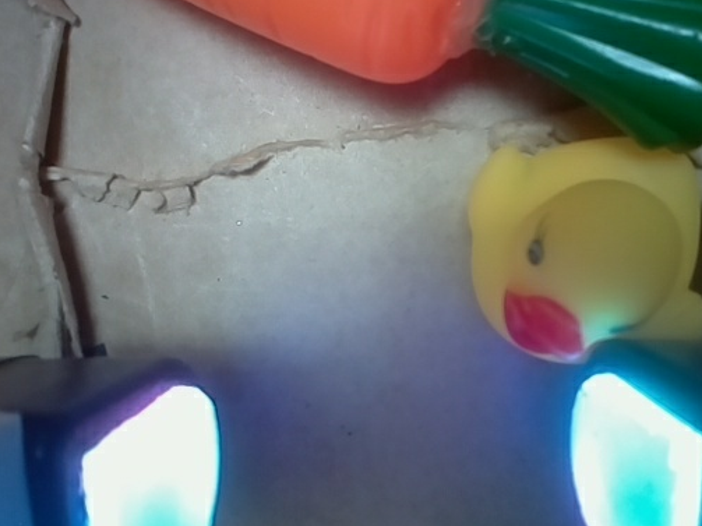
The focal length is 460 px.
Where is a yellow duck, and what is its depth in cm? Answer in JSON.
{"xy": [585, 226], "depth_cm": 6.2}
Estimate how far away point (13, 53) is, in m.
0.09
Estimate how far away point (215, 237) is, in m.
0.08
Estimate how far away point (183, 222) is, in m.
0.08
